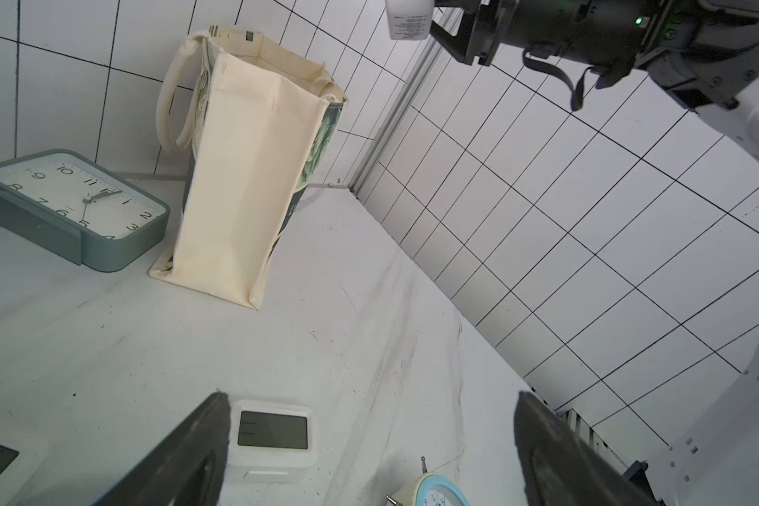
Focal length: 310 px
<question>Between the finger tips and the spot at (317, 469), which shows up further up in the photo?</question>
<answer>The finger tips</answer>
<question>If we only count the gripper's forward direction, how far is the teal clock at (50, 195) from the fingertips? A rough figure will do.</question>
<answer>24 cm</answer>
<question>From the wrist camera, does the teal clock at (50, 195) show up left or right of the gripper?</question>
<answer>Left</answer>
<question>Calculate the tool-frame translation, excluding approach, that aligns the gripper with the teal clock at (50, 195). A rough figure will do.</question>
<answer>Left by 33 cm, down by 3 cm</answer>
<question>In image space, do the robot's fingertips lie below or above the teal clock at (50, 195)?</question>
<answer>Below</answer>
